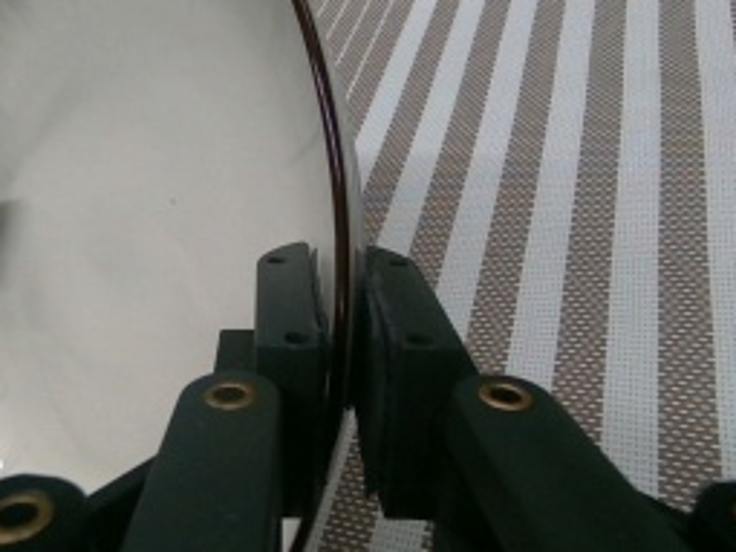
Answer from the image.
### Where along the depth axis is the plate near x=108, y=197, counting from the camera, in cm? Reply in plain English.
The estimated depth of the plate near x=108, y=197 from the camera is 16.2 cm.

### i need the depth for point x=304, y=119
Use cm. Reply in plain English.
From the viewpoint of this photo, point x=304, y=119 is 11.2 cm away.

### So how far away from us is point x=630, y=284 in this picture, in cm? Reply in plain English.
The camera sees point x=630, y=284 at a depth of 17.6 cm.

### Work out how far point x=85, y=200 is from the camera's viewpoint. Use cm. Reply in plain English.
Seen from the camera, point x=85, y=200 lies at a depth of 16.6 cm.

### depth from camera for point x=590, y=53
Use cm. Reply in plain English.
The camera sees point x=590, y=53 at a depth of 24.7 cm.

